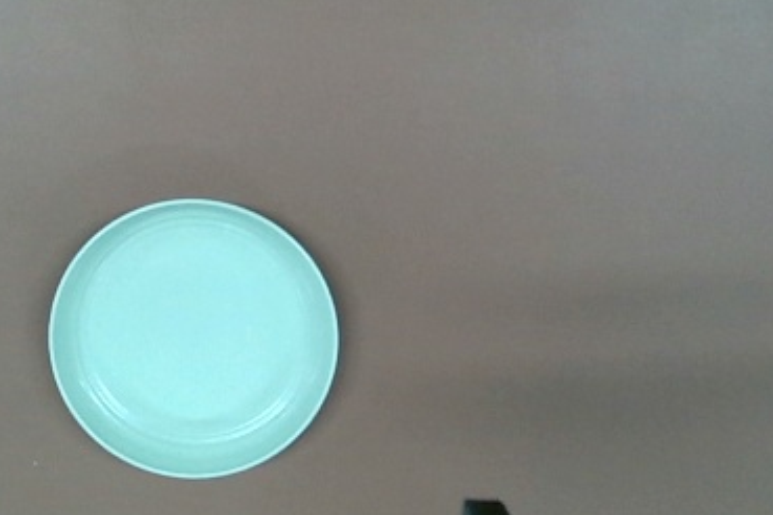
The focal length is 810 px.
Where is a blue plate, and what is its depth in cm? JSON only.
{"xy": [191, 315], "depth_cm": 57.2}
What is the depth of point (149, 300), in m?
0.570
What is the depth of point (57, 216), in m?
0.567
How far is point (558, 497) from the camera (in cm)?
59.7
